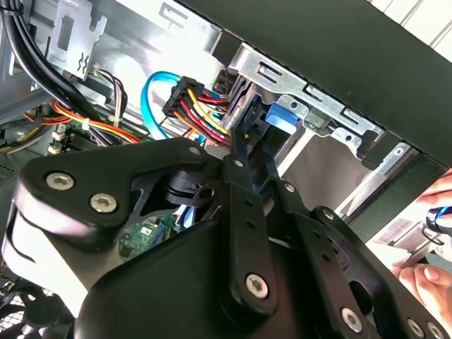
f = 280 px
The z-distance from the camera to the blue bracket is 14.2 cm.
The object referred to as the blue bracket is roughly 1.6 cm long.
